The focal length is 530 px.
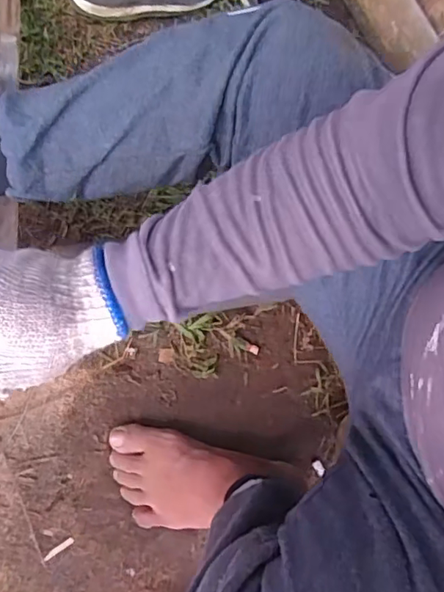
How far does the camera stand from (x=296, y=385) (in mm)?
670

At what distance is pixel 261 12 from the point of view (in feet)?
1.48

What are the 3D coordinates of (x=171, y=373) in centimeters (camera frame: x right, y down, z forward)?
(-6.3, 9.2, 64.8)

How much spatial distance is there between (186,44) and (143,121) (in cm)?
7.7

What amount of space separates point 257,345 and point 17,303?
41.5 cm

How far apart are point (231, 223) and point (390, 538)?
0.19 m

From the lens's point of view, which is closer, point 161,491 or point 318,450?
point 161,491

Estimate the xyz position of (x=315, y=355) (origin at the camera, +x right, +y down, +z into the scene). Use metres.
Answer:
(0.112, 0.070, 0.676)

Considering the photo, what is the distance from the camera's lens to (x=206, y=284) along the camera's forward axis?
12.75 inches

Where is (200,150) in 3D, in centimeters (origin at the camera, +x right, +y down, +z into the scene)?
(-2.0, -13.3, 47.3)

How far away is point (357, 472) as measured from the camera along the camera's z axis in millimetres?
373

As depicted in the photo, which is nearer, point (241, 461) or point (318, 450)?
point (241, 461)

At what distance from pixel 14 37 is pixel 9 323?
557mm

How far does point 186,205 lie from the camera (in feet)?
1.09

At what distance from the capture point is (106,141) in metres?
0.47

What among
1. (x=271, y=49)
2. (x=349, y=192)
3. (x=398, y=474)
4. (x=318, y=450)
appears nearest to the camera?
(x=349, y=192)

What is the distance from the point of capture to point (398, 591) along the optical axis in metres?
0.27

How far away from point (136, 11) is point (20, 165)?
44.8 centimetres

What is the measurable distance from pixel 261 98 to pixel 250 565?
349 millimetres

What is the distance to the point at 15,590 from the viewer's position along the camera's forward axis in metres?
0.56

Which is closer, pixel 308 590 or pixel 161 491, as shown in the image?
pixel 308 590

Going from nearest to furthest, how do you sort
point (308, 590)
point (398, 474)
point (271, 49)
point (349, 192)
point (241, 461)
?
point (308, 590) < point (349, 192) < point (398, 474) < point (271, 49) < point (241, 461)

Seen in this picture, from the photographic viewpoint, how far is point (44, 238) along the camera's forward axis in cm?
67.1
